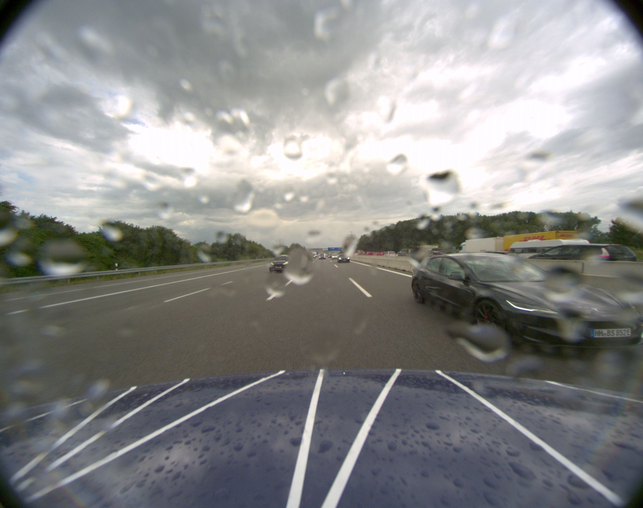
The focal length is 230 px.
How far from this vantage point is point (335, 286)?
11357 millimetres

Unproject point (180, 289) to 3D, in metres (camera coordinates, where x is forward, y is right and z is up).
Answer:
(12.03, -7.58, -1.74)

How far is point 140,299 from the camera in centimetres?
949

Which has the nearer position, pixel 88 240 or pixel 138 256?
pixel 88 240

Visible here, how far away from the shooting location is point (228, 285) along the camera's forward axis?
512 inches

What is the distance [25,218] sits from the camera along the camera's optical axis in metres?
24.9

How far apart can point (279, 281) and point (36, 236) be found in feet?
91.8

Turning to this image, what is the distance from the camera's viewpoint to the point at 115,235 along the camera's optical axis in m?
34.3

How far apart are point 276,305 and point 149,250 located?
1490 inches

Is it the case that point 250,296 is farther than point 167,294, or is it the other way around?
point 167,294

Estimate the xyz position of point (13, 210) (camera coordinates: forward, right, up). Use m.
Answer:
(22.19, -30.44, 4.51)

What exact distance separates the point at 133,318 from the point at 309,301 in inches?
203

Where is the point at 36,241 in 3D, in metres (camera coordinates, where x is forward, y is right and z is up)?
(21.94, -27.87, 1.49)

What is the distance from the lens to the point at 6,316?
714 centimetres

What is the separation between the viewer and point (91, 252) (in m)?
27.9

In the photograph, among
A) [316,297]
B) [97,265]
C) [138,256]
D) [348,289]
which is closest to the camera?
[316,297]

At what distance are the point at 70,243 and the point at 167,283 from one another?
21.0 meters

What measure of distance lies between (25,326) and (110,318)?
1846 millimetres

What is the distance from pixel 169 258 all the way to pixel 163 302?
37236 mm

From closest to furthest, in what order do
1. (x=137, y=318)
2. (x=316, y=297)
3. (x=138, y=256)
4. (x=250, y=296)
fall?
(x=137, y=318) < (x=316, y=297) < (x=250, y=296) < (x=138, y=256)

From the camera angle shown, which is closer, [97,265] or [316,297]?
[316,297]

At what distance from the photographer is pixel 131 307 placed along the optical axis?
7.98m

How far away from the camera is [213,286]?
1267cm
